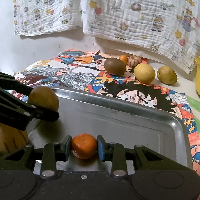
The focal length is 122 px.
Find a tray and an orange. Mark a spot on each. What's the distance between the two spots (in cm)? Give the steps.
Tray: at (123, 111), depth: about 22.0 cm
Orange: at (84, 147), depth: about 13.7 cm
Gap across the image: about 8.5 cm
Depth gap = 22.0 - 13.7 = 8.3 cm
Distance = sqrt(gap across the image^2 + depth gap^2) = sqrt(8.5^2 + 8.3^2) = 11.9 cm
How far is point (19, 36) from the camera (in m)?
0.61
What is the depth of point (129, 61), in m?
0.37
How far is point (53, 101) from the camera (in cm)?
17.9
